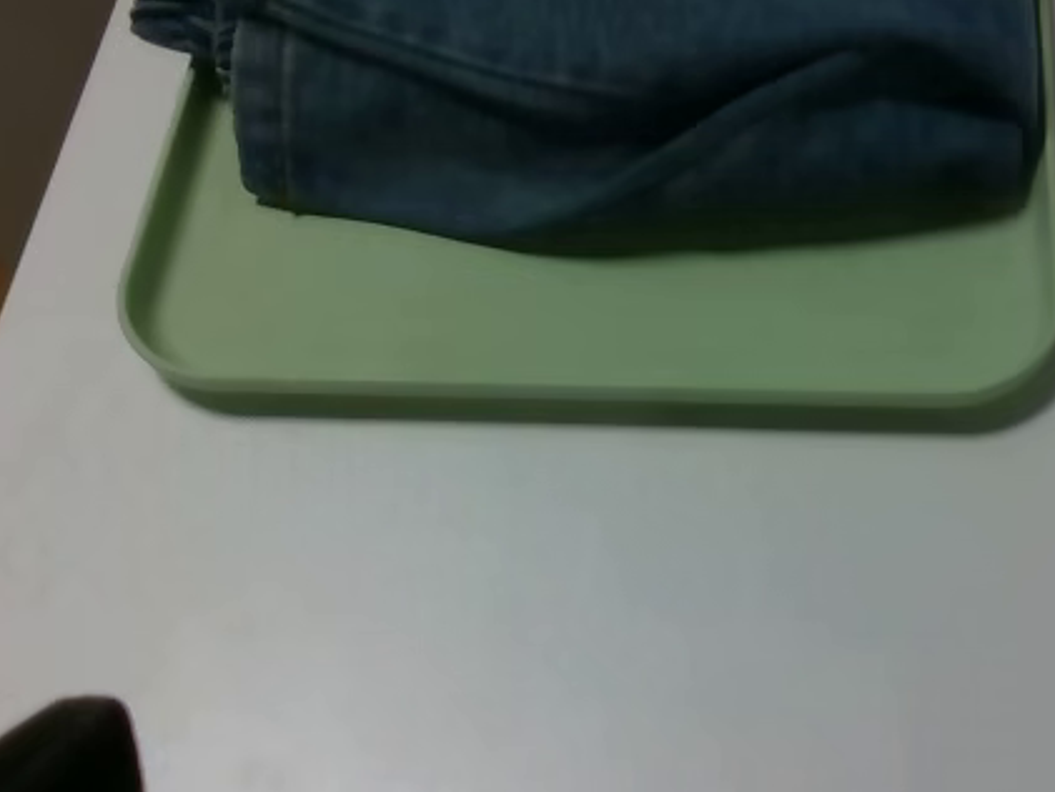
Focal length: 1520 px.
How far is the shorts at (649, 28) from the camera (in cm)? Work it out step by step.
Real size ≈ 25.3 cm
Endpoints: (134, 28), (1033, 28)
Apparent size = 1033 − 134 = 899 px
Distance from the camera = focal length × real size / apparent size = 1520 × 25.3 / 899 = 42.8 cm
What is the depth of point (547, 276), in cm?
41.2
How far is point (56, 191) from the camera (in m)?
0.44
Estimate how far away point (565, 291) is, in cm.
40.9
